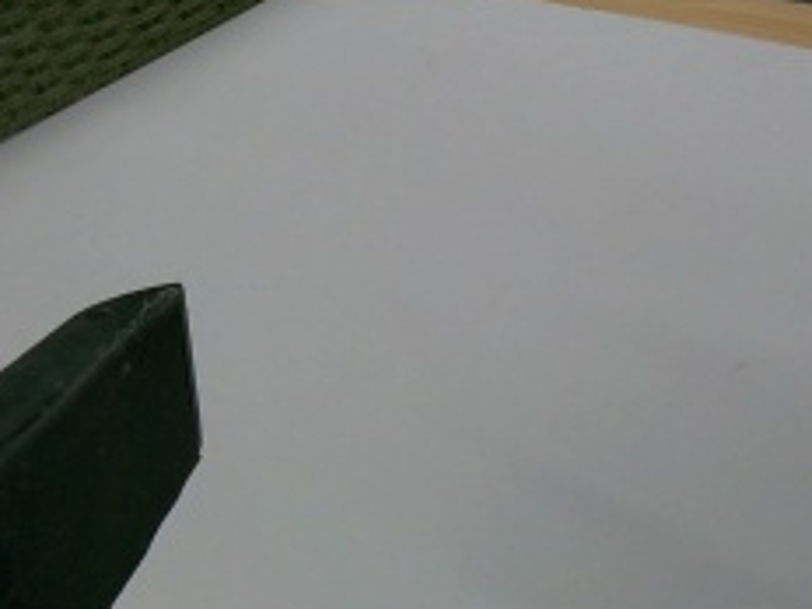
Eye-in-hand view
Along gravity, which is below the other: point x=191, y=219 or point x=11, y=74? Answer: point x=191, y=219
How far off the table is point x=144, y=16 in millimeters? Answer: approx. 26 millimeters
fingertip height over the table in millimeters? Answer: approx. 122 millimeters
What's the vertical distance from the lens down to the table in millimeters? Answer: approx. 204 millimeters
